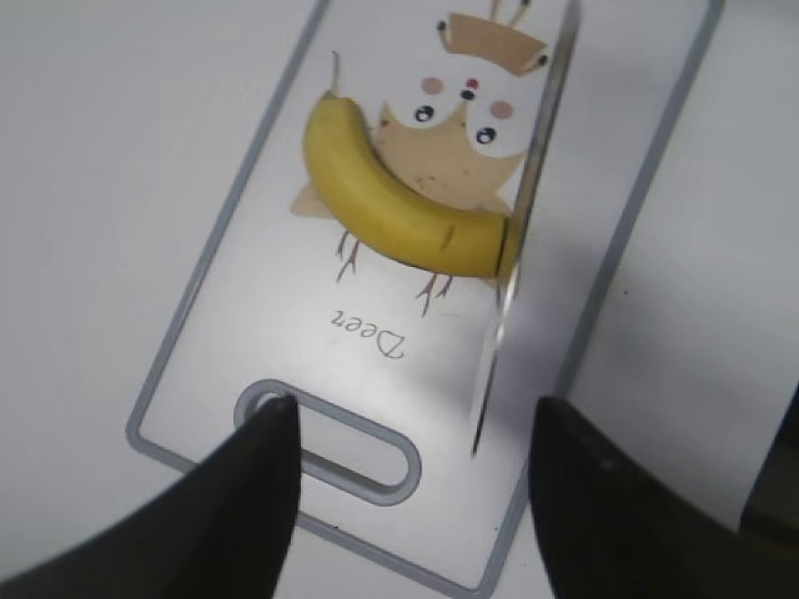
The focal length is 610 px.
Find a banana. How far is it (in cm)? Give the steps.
Position in the image: (422, 233)
Edge pixels: (306, 131), (493, 275)
Span in pixels = √((493 − 306)² + (275 − 131)²) = 236 px
True span ≈ 12.9 cm
Depth = focal length × true span / span in pixels = 610 × 12.9 / 236 = 33.3 cm
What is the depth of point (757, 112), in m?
0.341
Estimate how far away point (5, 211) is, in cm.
38.1
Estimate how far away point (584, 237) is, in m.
0.338
